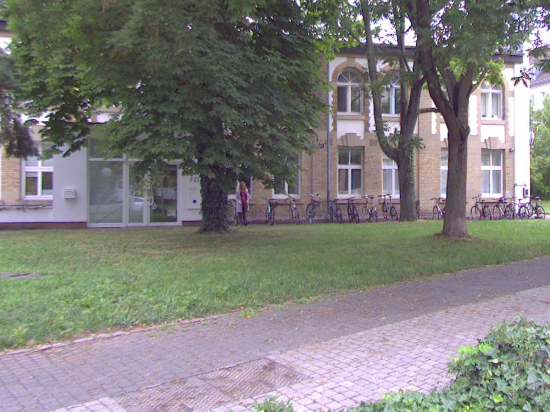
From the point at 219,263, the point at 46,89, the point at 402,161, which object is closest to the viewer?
the point at 219,263

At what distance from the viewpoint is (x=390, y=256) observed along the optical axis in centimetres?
1029

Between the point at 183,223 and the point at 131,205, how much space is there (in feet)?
9.67

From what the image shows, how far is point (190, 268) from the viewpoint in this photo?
9111mm

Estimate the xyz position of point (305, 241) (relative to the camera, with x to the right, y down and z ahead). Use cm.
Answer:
(72, 77, 1278)

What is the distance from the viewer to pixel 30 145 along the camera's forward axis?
1952 centimetres

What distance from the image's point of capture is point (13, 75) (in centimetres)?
1668

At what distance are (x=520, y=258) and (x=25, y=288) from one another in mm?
7924

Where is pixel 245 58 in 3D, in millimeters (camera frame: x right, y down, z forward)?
(-639, -3185, 12731)

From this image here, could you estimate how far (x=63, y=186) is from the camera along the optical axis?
70.9 ft

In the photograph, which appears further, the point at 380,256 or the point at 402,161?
the point at 402,161

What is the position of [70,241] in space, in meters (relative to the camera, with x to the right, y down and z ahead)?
(-5.14, 0.86, 15.21)

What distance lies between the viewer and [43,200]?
23377 mm

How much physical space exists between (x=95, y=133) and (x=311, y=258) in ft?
18.7

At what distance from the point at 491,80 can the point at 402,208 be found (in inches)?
276

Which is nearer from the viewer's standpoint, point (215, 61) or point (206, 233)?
point (215, 61)

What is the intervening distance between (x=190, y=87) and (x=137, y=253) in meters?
3.72

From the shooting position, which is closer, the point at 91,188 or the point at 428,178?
the point at 91,188

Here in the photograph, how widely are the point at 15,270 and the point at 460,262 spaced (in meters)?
7.56

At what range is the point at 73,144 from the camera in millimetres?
18086

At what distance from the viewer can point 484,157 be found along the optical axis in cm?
2656

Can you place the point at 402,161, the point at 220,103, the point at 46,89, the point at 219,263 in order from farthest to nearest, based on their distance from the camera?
the point at 402,161, the point at 46,89, the point at 220,103, the point at 219,263

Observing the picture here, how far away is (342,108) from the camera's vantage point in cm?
2810
